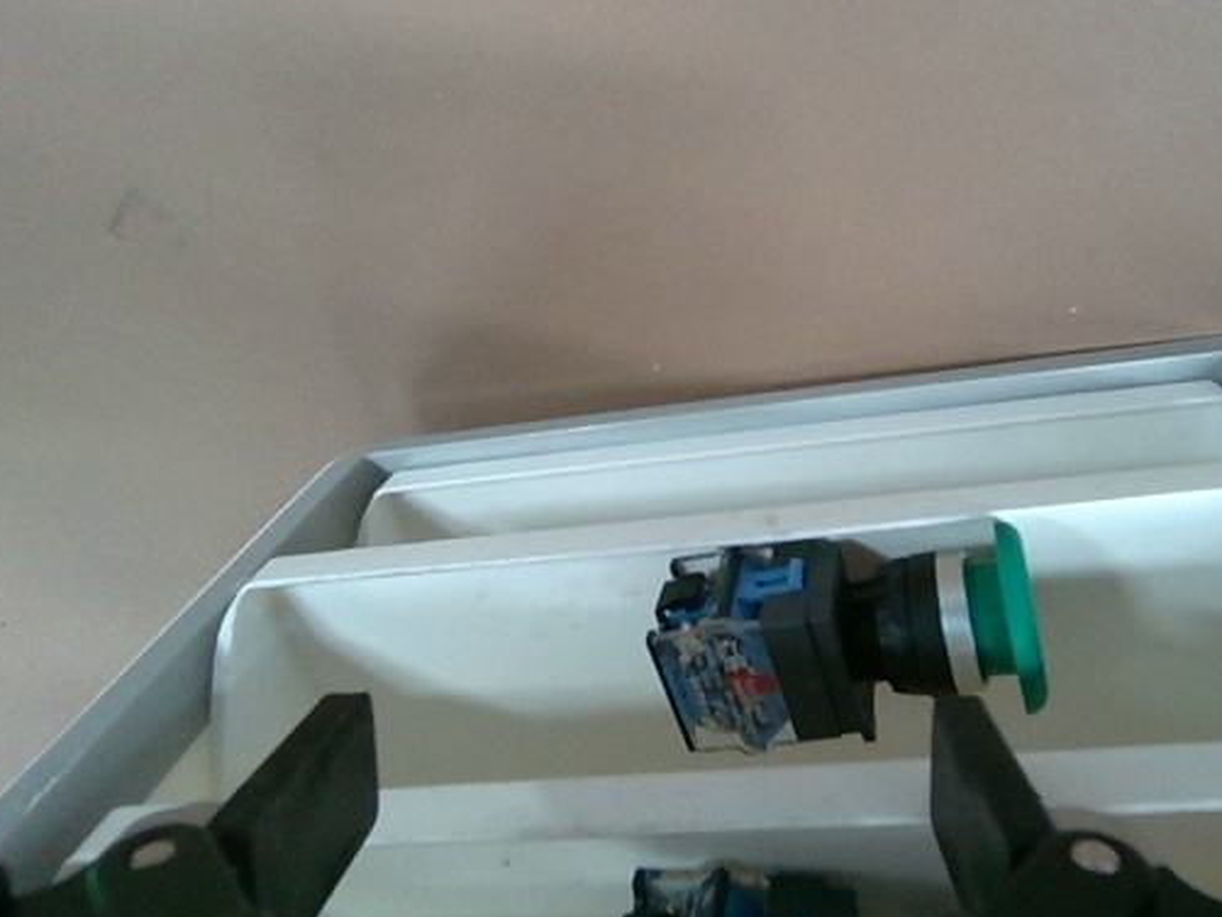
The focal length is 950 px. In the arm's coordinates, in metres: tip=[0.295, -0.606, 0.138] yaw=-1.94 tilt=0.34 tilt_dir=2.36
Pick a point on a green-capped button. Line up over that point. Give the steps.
Green-capped button: pixel (889, 630)
Where the gripper would land: (653, 750)
Error right in the picture ≈ 0.041 m
Error up in the picture ≈ 0.005 m
Picture right, in the arm's axes = (cos(yaw), sin(yaw)) = (cos(-1.94), sin(-1.94)) = (-0.361, -0.933)
Picture up, in the arm's axes = (-sin(yaw), cos(yaw)) = (0.933, -0.361)
Move = error right · picture right + error up · picture up = 0.041 · (-0.361, -0.933) + 0.005 · (0.933, -0.361) = (-0.010, -0.040) m
Target = tip + move = (0.295, -0.606) + (-0.010, -0.040) = (0.285, -0.646) m
Length of the move = √((-0.010)² + (-0.040)²) = 0.041 m
Already lined up (within 0.02 m)? 0.041 ≥ 0.02, so no
